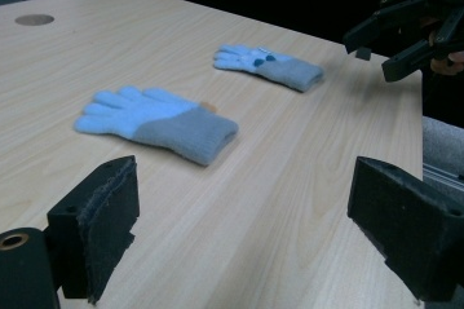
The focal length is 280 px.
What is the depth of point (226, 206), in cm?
19.4
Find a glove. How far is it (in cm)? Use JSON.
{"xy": [151, 118], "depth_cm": 23.6}
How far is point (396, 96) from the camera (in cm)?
33.5
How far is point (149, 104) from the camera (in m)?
0.251
